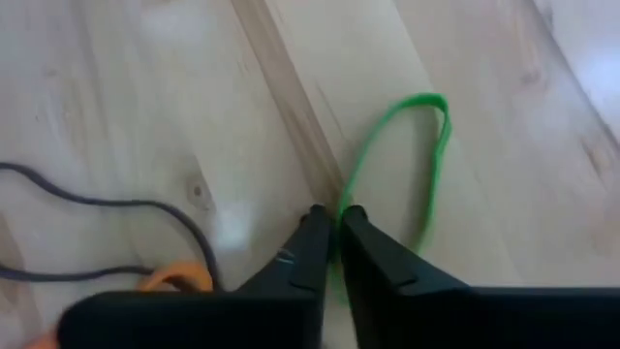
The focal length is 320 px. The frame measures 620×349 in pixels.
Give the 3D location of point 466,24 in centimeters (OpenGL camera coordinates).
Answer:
(5.3, 5.0, -10.6)

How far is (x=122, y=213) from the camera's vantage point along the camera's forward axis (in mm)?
96

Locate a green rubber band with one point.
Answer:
(412, 154)

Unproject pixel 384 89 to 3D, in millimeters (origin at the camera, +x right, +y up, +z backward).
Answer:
(25, 28, -103)

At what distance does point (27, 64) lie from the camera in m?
0.096

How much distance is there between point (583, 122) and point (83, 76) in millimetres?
165

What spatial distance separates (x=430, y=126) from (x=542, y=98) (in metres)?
0.040

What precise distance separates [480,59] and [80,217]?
0.138 metres

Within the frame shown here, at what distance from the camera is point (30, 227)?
3.72 inches

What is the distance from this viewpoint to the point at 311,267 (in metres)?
0.067

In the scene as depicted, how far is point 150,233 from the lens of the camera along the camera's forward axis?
9.7cm

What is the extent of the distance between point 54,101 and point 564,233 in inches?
6.70

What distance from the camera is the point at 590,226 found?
10.6 centimetres

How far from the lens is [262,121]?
0.329ft

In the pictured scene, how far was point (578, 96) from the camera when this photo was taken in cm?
10.7

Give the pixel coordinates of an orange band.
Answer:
(174, 279)
